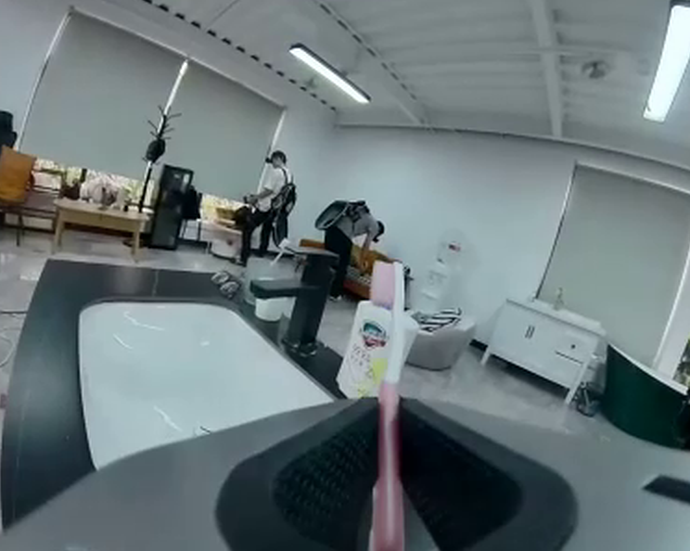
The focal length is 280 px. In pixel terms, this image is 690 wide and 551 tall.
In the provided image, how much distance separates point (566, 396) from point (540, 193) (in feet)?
7.671

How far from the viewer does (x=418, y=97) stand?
129.77 inches

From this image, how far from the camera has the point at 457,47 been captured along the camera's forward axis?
6.603ft

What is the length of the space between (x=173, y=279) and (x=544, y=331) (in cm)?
290.5

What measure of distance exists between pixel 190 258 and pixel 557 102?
441.4cm

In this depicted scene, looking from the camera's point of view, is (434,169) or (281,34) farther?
(434,169)

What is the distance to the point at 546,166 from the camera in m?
2.715

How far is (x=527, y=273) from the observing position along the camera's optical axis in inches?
113.36

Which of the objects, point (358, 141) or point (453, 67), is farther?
point (358, 141)

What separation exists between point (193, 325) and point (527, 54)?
2967 millimetres

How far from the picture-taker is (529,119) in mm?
2660

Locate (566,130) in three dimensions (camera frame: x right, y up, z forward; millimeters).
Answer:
(2469, 1660, 2335)

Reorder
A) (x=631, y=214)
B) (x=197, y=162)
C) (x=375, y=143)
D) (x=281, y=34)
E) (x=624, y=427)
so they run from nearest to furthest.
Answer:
(x=624, y=427) < (x=631, y=214) < (x=281, y=34) < (x=197, y=162) < (x=375, y=143)

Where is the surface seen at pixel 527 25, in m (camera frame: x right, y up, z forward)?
(1.320, 1.926, 1.380)

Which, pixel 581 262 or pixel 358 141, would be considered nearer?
pixel 581 262

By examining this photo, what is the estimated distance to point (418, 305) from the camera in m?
3.432

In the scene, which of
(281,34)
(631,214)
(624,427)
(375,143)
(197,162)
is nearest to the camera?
(624,427)

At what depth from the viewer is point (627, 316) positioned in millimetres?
2159

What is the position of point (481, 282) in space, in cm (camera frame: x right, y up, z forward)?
(168.2, -10.1, 319.3)

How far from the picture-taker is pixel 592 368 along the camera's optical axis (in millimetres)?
2179

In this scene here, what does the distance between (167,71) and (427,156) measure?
3.806 m

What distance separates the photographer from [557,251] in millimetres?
2701

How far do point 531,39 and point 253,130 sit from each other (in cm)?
397.1
